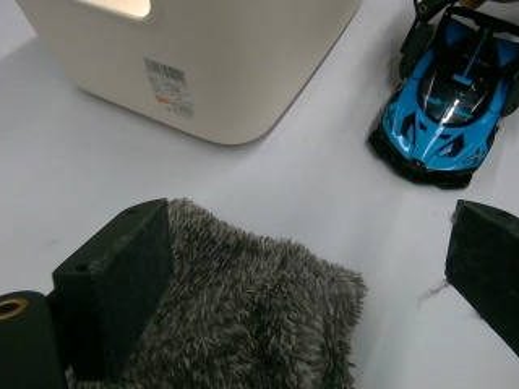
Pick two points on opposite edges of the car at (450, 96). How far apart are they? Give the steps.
Actual span ~ 6.4 cm
Edges: (405, 77), (499, 117)
Span in pixels = sqrt((499 - 405)**2 + (117 - 77)**2) = 102 px
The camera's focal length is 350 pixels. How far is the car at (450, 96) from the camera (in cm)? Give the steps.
Depth = focal length * actual span / span in pixels = 350 * 6.4 / 102 = 22.0 cm
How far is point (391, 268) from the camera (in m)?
0.189
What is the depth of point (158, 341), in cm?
14.1
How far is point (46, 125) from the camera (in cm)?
24.5
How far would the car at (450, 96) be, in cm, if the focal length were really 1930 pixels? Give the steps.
Depth = focal length * actual span / span in pixels = 1930 * 6.4 / 102 = 121.1 cm
